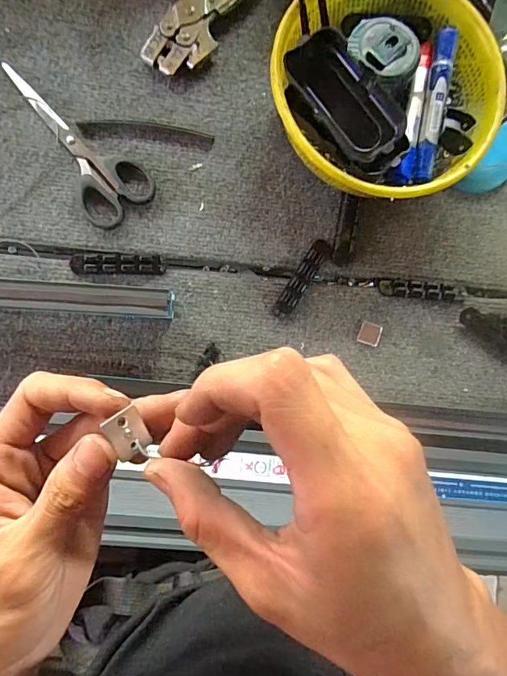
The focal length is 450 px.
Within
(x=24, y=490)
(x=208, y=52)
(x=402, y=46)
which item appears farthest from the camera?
(x=208, y=52)

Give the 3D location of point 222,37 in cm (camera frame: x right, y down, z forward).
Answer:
(-2.9, -27.8, 41.9)

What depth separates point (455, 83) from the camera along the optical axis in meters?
0.403

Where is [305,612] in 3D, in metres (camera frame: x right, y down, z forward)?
(0.017, 0.088, 0.144)

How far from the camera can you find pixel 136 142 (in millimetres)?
408

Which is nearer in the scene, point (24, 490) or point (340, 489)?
point (340, 489)

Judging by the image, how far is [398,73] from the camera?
370mm

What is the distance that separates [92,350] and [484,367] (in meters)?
0.358

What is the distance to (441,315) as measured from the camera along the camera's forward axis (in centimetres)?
42.1

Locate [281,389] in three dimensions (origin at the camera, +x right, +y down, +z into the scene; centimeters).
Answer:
(0.8, 1.4, 12.6)

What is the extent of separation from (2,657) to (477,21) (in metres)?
0.520

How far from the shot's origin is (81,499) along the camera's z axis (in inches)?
7.19

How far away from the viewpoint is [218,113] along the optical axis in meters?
0.416

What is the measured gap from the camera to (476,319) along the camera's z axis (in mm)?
418

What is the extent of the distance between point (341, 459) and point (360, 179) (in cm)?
29.5

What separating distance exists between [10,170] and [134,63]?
14.7cm

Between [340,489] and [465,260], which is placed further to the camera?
[465,260]

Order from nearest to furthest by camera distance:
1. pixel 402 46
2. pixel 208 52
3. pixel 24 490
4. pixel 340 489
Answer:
pixel 340 489 → pixel 24 490 → pixel 402 46 → pixel 208 52

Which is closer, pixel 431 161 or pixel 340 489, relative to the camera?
pixel 340 489

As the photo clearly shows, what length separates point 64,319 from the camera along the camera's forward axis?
1.292 feet

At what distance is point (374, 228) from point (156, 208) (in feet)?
0.658

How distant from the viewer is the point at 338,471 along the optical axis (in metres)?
0.125

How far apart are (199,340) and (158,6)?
0.312 meters
